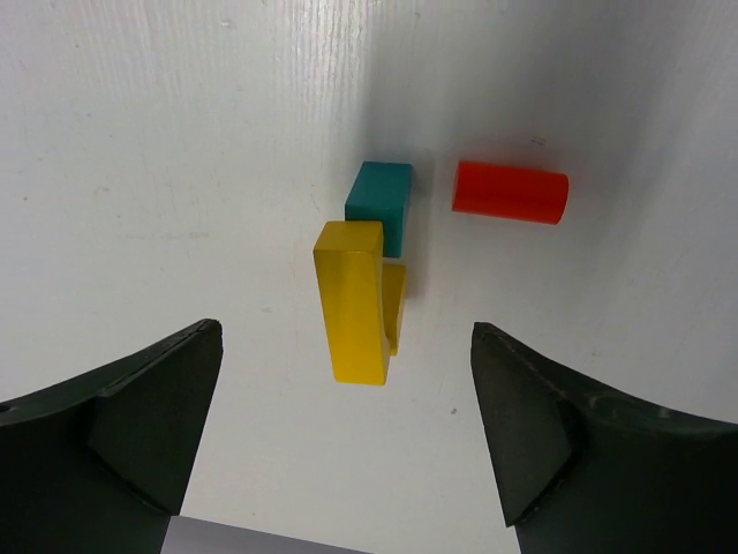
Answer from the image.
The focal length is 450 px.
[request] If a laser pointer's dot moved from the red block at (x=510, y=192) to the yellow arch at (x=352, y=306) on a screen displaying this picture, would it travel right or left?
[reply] left
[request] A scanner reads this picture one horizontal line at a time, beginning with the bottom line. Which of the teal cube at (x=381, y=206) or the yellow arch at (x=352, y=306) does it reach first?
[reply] the yellow arch
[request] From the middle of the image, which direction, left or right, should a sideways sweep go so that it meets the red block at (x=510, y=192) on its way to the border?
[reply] right
